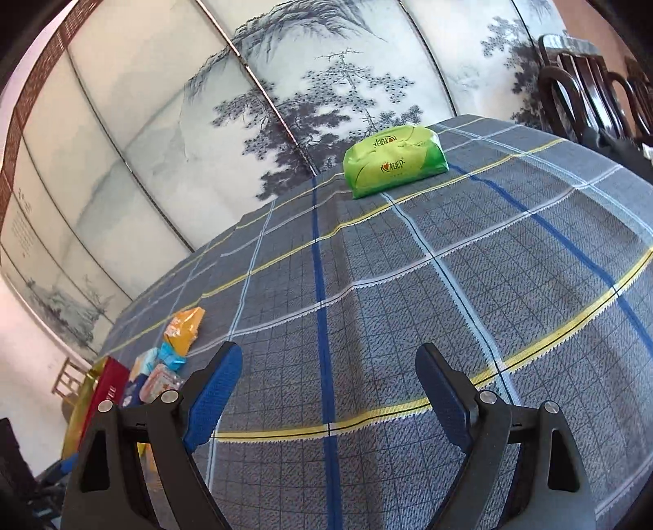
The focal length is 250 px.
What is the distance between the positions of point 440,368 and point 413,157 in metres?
0.27

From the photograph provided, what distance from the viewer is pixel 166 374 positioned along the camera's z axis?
0.709ft

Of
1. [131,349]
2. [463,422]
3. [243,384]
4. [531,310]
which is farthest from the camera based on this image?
[131,349]

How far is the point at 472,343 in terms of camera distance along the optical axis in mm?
124

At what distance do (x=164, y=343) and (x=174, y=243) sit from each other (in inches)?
25.60

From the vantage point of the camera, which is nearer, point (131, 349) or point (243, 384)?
point (243, 384)

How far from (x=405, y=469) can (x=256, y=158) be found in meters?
0.72

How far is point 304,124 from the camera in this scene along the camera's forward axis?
57.7 cm

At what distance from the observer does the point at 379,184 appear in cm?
30.5

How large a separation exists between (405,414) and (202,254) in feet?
1.88

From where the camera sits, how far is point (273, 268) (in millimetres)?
308

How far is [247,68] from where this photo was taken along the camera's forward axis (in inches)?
18.07

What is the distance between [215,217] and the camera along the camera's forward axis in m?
0.73

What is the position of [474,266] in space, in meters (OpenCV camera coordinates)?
(0.107, -0.007, 0.162)

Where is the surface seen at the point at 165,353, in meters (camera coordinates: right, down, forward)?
(-0.196, 0.092, 0.246)

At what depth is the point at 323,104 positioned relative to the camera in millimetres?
551

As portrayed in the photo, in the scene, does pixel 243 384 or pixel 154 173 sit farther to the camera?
pixel 154 173

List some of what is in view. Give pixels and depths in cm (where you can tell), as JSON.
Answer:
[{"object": "green tissue pack", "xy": [394, 161], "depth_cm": 28.1}, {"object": "red tin", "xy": [110, 387]}]
